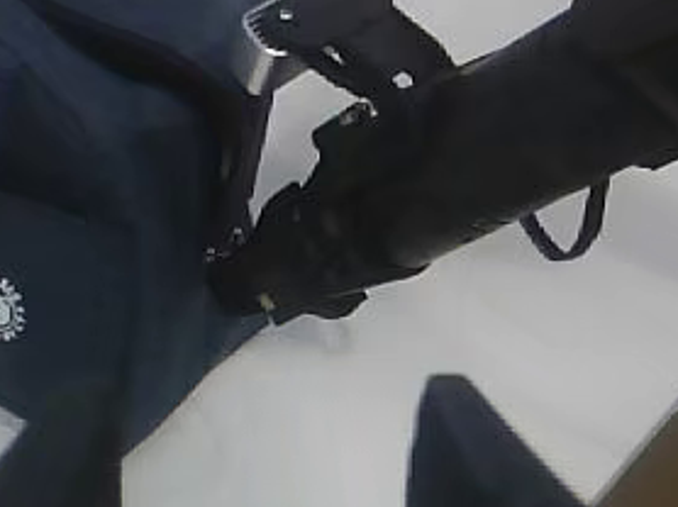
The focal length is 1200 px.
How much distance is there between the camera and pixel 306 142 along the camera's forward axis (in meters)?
0.69

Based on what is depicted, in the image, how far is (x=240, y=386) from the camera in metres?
0.57

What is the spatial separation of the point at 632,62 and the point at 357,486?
0.786 feet

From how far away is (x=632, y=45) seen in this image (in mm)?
380

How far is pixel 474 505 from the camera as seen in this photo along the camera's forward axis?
0.10 metres

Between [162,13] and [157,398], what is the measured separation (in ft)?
0.54

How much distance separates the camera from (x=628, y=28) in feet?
1.25

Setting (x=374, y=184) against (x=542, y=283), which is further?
(x=542, y=283)

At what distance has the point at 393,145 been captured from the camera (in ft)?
1.45

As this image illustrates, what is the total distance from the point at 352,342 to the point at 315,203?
0.14 meters

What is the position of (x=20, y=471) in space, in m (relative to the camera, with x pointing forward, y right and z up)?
(0.096, -0.025, -0.017)

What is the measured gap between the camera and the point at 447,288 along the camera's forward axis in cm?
62.7

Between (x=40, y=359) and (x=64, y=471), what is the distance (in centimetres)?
40.5

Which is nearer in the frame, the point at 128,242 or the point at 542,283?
the point at 128,242

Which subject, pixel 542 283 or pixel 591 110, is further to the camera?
pixel 542 283

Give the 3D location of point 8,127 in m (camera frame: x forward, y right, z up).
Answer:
(0.423, -0.119, 0.045)

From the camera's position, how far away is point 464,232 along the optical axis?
451mm

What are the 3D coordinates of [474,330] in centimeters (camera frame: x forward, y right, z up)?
(60.9, 6.7, -3.8)

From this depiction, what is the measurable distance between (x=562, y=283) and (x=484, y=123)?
23.2cm

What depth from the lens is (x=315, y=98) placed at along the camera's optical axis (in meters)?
0.72

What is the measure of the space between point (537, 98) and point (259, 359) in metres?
0.23
